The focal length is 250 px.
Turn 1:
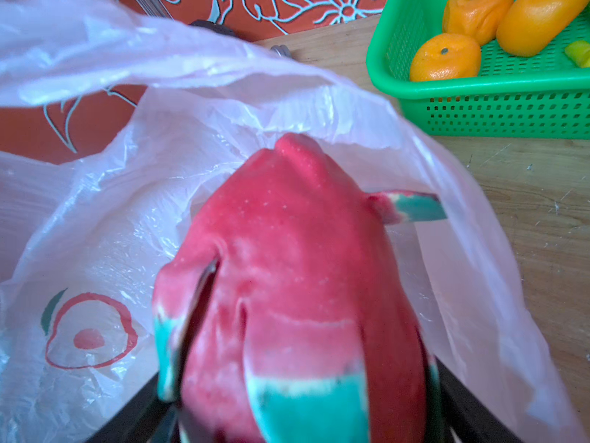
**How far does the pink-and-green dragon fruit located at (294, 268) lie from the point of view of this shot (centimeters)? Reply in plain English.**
The camera depth at the pink-and-green dragon fruit located at (294, 268) is 6.1 cm.

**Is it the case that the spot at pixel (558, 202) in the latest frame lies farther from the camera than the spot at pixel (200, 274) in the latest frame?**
Yep

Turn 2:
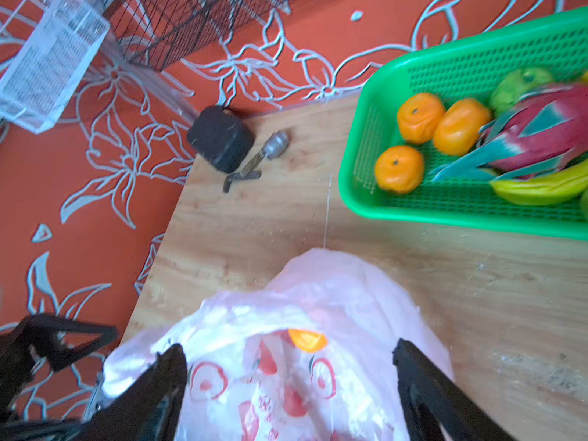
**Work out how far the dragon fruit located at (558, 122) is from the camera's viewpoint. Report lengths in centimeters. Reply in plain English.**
The range from the camera to the dragon fruit located at (558, 122) is 25.8 cm.

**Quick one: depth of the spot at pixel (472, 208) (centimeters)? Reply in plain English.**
The depth of the spot at pixel (472, 208) is 35.7 cm.

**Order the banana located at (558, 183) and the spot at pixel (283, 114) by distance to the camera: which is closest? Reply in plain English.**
Depth-wise, of the banana located at (558, 183) and the spot at pixel (283, 114), the nearer is the banana located at (558, 183).

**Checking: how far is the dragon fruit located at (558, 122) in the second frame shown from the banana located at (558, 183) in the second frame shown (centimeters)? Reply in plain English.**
The direct distance between the dragon fruit located at (558, 122) in the second frame shown and the banana located at (558, 183) in the second frame shown works out to 7.0 cm.

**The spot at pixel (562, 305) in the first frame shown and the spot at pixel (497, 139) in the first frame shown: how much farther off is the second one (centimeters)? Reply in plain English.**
With the spot at pixel (562, 305) in the first frame shown set to zero depth, the spot at pixel (497, 139) in the first frame shown sits at 7.1 cm.

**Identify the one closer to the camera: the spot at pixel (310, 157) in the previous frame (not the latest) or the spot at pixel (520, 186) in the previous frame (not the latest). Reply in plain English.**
Of the spot at pixel (310, 157) in the previous frame (not the latest) and the spot at pixel (520, 186) in the previous frame (not the latest), the shallower in depth is the spot at pixel (310, 157) in the previous frame (not the latest).

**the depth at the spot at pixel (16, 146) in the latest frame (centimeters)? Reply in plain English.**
The spot at pixel (16, 146) in the latest frame has a depth from the camera of 53.7 cm.

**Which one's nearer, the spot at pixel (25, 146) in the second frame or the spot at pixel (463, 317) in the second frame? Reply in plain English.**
Comparing the spot at pixel (25, 146) in the second frame with the spot at pixel (463, 317) in the second frame, the nearer to the camera is the spot at pixel (463, 317) in the second frame.

